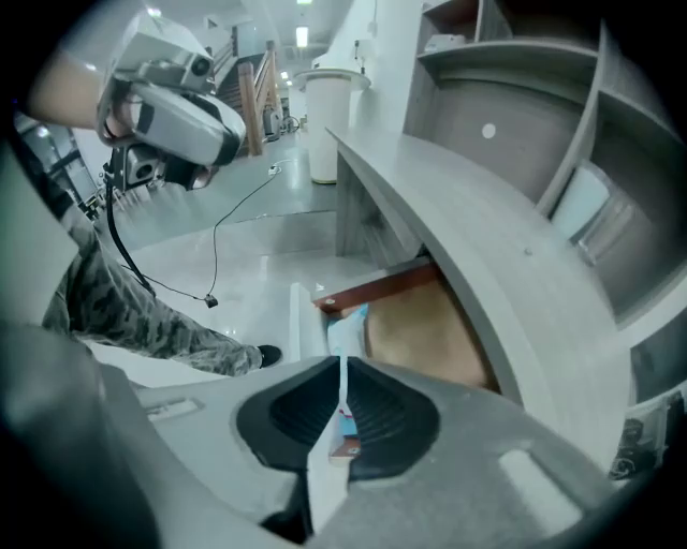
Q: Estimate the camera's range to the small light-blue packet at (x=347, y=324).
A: about 8.0 inches
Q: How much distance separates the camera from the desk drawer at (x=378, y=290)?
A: about 8.3 inches
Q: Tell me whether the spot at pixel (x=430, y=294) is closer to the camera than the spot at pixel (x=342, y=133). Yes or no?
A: yes
